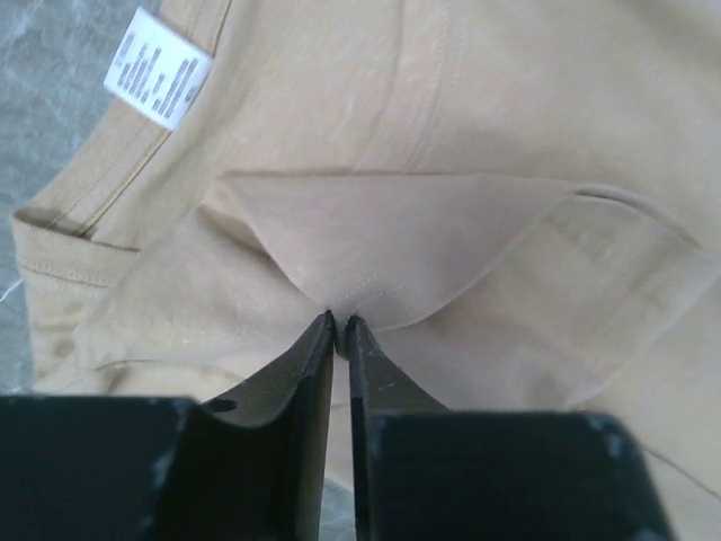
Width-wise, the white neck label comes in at 32 mm.
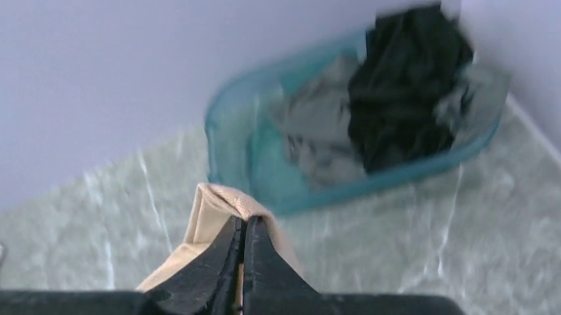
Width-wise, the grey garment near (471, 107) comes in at 62 mm.
